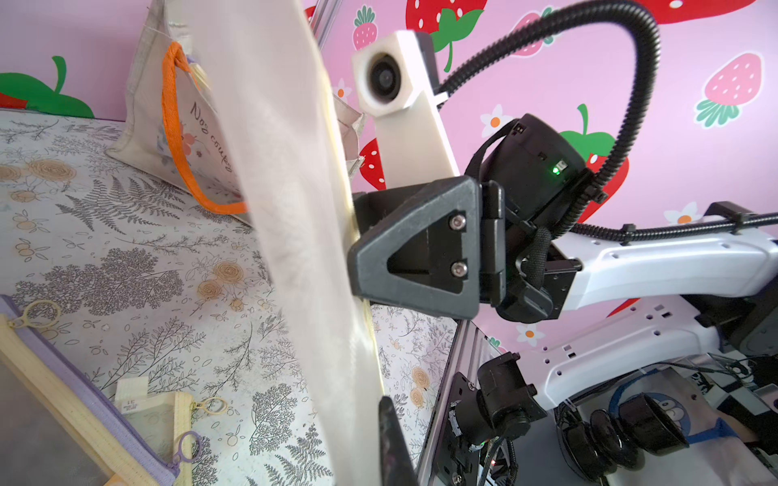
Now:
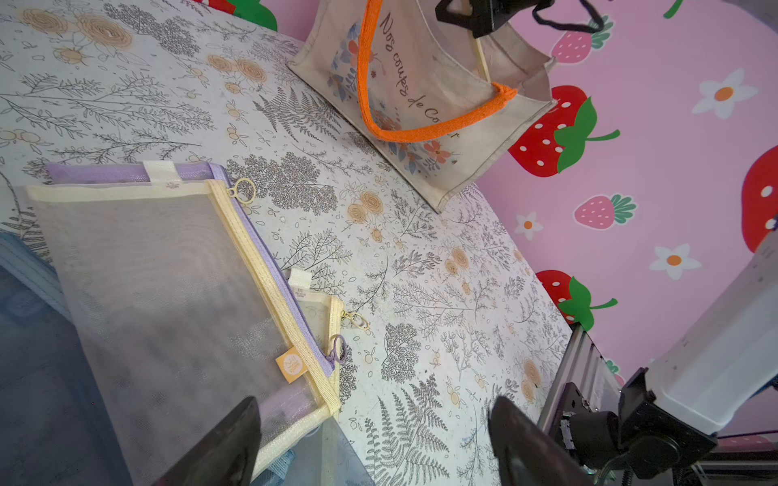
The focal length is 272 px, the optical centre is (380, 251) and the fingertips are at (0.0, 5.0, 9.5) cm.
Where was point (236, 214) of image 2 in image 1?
[24, 347]
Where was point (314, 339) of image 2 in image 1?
[150, 450]
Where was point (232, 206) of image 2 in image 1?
[18, 339]
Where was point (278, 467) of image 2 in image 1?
out of view
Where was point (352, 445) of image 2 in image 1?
out of view
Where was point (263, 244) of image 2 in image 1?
[72, 369]
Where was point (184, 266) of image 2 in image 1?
out of view
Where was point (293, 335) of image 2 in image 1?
[115, 460]
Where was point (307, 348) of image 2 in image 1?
[135, 468]
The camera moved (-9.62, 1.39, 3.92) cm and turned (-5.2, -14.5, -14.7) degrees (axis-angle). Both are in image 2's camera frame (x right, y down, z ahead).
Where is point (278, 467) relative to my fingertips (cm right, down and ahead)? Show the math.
Same point in image 1: out of view, so can't triangulate
Depth by eye ≈ 18.5 cm
Right of the camera ≈ -6.9 cm
Down from the camera ≈ 13.7 cm
Offset = (right, down, depth) - fingertips = (-6.9, 13.7, 18.5) - (0.0, 5.0, 9.5) = (-6.9, 8.7, 9.0) cm
Would closing now pinch that exact spot? no
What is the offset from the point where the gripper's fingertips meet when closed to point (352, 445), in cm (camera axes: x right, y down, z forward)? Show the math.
Same point in image 1: out of view, so can't triangulate
Depth by eye ≈ 22.7 cm
Right of the camera ≈ -2.3 cm
Down from the camera ≈ 15.1 cm
Offset = (right, down, depth) - fingertips = (-2.3, 15.1, 22.7) - (0.0, 5.0, 9.5) = (-2.3, 10.1, 13.2) cm
Would closing now pinch that exact spot? no
